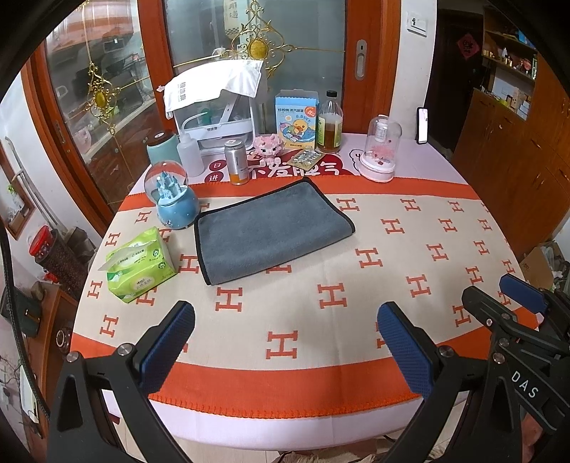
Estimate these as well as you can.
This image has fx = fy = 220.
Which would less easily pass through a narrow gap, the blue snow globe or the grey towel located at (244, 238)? the grey towel
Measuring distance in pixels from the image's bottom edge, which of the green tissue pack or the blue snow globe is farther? the blue snow globe
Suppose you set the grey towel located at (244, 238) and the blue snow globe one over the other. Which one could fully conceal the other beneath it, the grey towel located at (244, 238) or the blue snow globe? the grey towel
